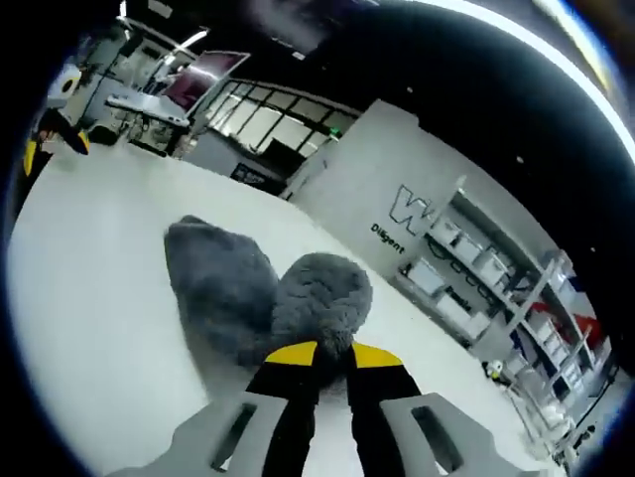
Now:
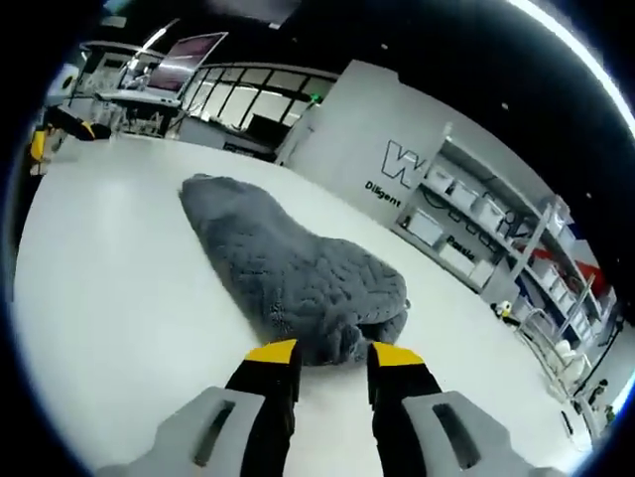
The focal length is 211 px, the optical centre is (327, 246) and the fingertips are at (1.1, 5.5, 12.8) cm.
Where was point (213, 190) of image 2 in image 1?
[199, 242]
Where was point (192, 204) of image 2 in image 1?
[175, 254]
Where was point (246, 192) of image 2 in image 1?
[235, 246]
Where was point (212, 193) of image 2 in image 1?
[198, 245]
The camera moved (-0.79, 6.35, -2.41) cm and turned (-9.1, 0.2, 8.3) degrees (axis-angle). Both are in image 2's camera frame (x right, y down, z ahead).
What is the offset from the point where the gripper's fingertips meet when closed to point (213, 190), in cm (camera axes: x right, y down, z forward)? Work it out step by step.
In image 1: (199, 242)
Lens distortion: too large to triangulate
Depth by eye ~ 26.0 cm
Right of the camera ~ -16.2 cm
Down from the camera ~ -8.1 cm
Offset = (right, down, depth) - fingertips = (-16.2, -8.1, 26.0) - (1.1, 5.5, 12.8) = (-17.3, -13.6, 13.2) cm
If I closed now, would that point be between the fingertips? no
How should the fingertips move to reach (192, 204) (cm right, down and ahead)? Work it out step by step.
In image 1: (175, 254)
Lens distortion: too large to triangulate
Depth by eye ~ 23.5 cm
Right of the camera ~ -18.0 cm
Down from the camera ~ -5.7 cm
Offset = (right, down, depth) - fingertips = (-18.0, -5.7, 23.5) - (1.1, 5.5, 12.8) = (-19.1, -11.2, 10.7) cm
If I closed now, would that point be between the fingertips? no
